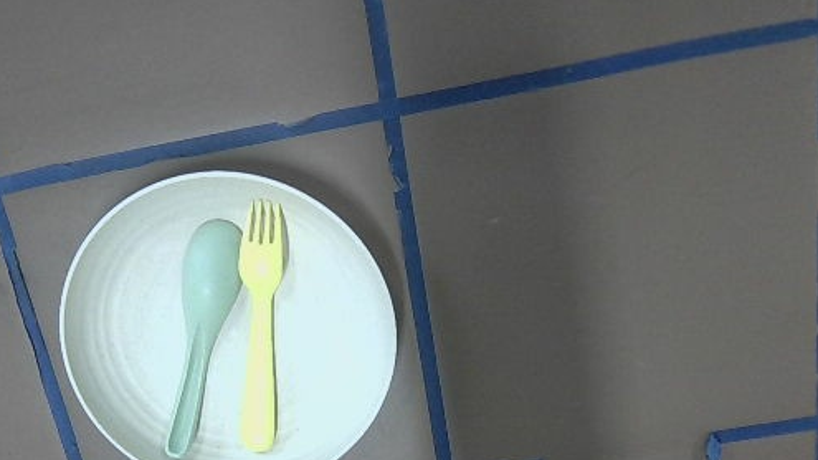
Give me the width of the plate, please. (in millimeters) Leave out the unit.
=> 198
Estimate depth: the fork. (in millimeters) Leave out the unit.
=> 445
